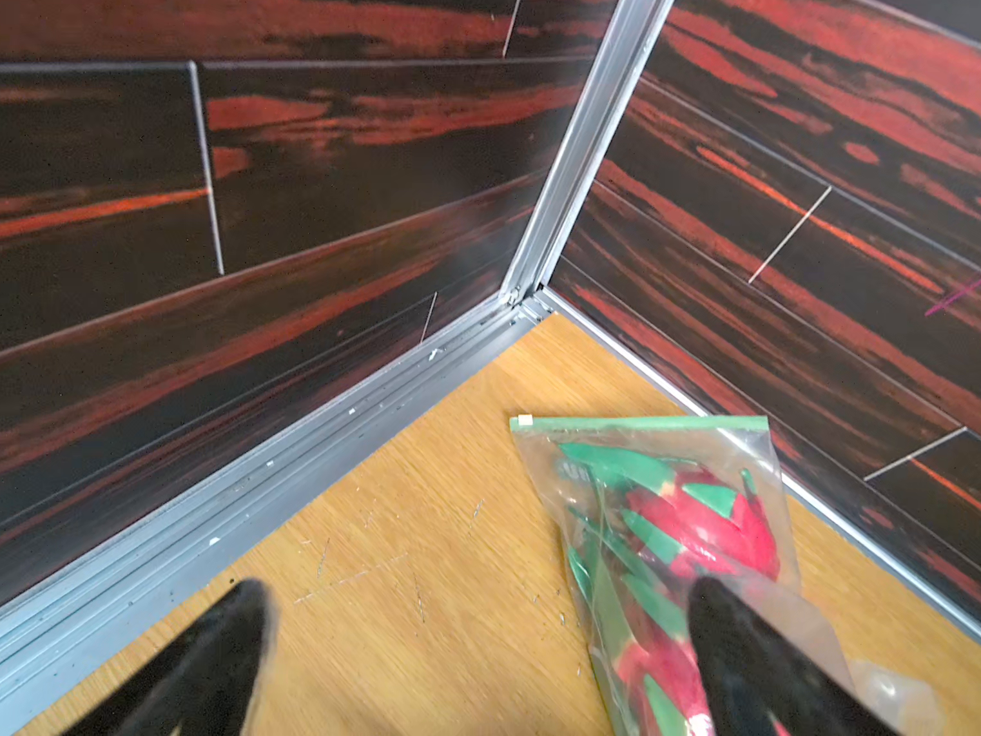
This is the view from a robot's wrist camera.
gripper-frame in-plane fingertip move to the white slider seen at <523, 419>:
Right: 5.6 cm and down: 16.3 cm.
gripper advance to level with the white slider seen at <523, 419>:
29.7 cm.
